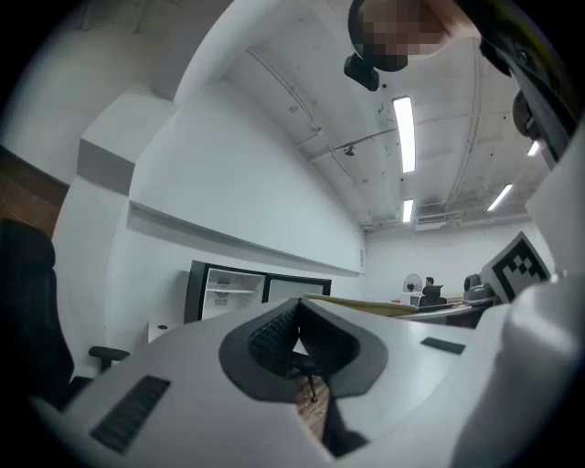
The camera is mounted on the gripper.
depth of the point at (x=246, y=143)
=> about 1.21 meters
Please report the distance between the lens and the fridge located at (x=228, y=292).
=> about 0.74 meters
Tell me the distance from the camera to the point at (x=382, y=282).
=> about 4.02 meters
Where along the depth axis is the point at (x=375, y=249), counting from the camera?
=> about 4.52 meters
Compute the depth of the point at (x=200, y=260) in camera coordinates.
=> about 0.96 meters
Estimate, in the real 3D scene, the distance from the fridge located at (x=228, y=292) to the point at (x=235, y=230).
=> about 0.50 meters
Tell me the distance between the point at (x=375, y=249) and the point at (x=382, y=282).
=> about 1.18 meters
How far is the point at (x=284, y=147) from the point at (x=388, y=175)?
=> about 2.30 meters
